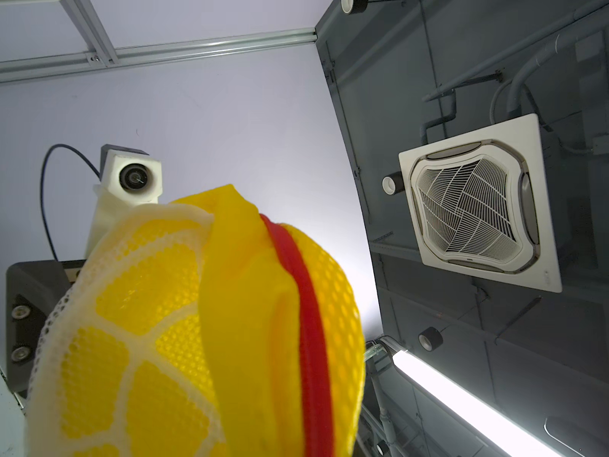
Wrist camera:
distance from the surface at (69, 148) to the surface at (563, 223) is roughly 2.45 metres
The camera is separated from the surface at (176, 90) by 0.66 metres.
Of the surface at (531, 118) and the surface at (318, 368), the shallower in depth is the surface at (318, 368).
The actual distance between the surface at (531, 118) and the surface at (176, 90) is close to 1.63 metres.
From where the picture was taken, the surface at (524, 56) is about 1.44 metres away.
The distance between the lens and the surface at (563, 223) is 1.65 metres.
The depth at the surface at (347, 409) is 0.07 metres.
